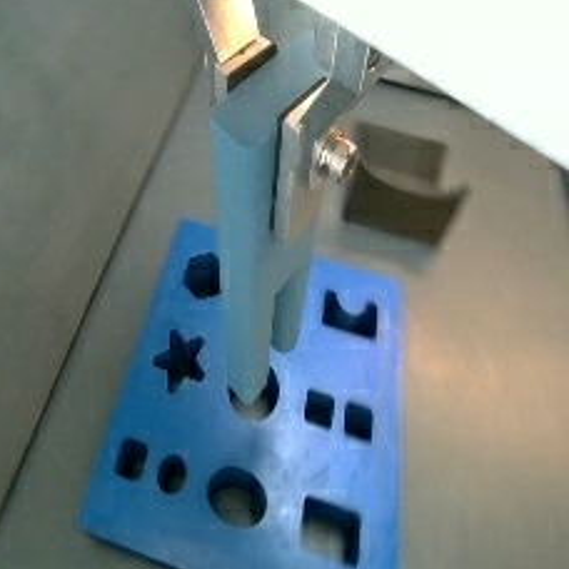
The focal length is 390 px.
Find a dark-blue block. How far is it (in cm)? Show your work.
Pixel: (320, 477)
Edge pixels: (126, 381), (397, 458)
Apparent size = sqrt((397 - 126)**2 + (458 - 381)**2) = 282 px
Real size ~ 22.5 cm
Depth = focal length * real size / apparent size = 390 * 22.5 / 282 = 31.1 cm
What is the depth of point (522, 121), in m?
0.066
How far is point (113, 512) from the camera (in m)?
0.283
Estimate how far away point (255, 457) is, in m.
0.304
